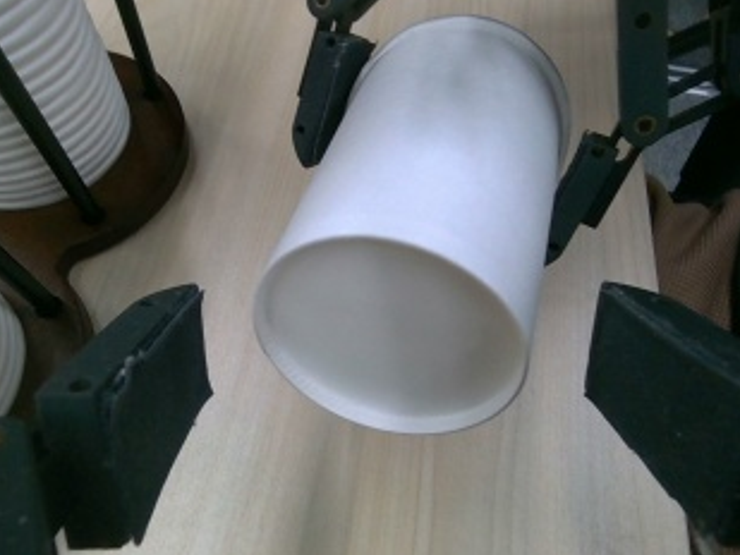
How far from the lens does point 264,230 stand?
0.206m

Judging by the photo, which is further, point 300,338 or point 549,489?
point 549,489

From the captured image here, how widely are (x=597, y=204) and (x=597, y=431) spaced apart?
85mm

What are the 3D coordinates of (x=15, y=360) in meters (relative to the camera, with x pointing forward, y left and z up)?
(0.155, 0.110, -0.026)

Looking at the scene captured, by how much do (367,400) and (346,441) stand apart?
2.44 inches

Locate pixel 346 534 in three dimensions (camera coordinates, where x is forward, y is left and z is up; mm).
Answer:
(158, 7, -79)

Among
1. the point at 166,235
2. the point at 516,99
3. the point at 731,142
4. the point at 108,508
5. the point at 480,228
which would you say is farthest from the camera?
the point at 731,142

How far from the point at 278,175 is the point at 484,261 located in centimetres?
14.8

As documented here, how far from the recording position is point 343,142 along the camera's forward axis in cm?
11.5

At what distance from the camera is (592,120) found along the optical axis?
9.89 inches

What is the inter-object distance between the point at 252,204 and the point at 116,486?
0.158 m

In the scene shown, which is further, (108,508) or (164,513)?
(164,513)

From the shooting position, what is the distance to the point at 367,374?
0.111m

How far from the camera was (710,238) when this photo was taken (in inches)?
11.96

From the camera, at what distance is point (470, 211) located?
0.094 m

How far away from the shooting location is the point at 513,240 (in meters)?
0.097

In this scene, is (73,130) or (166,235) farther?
(166,235)

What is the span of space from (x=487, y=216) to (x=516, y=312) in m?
0.018

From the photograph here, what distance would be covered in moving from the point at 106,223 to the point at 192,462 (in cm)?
9.2

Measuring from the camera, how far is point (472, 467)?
0.563 ft

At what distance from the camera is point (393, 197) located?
93 mm

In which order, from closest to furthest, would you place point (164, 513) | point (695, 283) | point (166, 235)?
1. point (164, 513)
2. point (166, 235)
3. point (695, 283)

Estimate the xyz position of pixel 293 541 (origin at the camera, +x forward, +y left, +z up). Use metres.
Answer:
(0.155, 0.023, -0.080)
